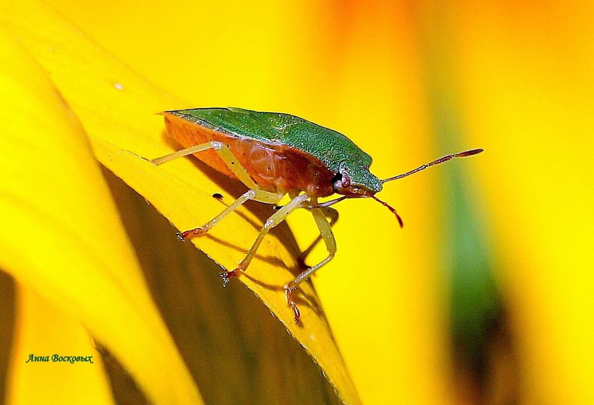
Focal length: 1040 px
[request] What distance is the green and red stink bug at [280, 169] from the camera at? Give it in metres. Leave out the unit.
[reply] 0.054
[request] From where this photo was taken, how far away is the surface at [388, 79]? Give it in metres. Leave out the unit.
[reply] 0.057
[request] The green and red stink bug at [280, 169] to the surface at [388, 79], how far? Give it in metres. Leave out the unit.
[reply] 0.008
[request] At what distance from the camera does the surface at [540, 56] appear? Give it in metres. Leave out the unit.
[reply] 0.057
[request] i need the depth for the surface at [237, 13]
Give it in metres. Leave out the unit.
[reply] 0.055
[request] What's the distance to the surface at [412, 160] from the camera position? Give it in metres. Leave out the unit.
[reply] 0.057
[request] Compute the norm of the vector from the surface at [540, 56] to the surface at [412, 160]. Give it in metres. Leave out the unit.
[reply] 0.009
